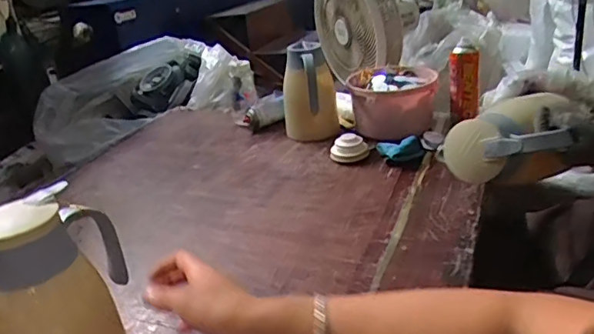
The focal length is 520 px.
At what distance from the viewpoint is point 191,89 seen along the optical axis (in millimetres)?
1812

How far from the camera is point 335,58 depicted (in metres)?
1.619

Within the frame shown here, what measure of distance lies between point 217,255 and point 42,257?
34.2cm

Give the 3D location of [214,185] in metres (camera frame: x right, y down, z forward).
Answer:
(-0.182, 0.041, 1.144)

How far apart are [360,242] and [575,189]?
1.693 feet

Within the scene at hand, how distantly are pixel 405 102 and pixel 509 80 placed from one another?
0.898 ft

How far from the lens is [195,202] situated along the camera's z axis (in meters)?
1.060

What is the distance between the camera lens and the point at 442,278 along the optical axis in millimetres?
767

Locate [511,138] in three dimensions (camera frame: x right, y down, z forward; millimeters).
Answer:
(281, -38, 682)

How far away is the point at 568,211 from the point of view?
98.3cm

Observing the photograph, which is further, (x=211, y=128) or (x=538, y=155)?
(x=211, y=128)

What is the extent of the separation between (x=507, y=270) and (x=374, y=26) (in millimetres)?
713

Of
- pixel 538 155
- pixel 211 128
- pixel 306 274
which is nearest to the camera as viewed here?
pixel 538 155

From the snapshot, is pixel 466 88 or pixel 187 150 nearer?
pixel 466 88

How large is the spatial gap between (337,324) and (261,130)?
1049mm

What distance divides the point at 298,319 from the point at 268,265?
1.395 ft

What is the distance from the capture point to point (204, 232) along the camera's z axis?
37.76 inches

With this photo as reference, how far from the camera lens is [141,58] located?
1.969m

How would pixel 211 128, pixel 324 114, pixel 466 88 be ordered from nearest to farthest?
1. pixel 466 88
2. pixel 324 114
3. pixel 211 128

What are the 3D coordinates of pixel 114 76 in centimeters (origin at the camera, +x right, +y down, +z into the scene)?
(-70.5, -34.9, 200.6)

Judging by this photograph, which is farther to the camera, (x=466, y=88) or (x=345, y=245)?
(x=466, y=88)

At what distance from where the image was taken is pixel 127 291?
0.845 m

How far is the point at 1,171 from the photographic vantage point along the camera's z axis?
2.197 m
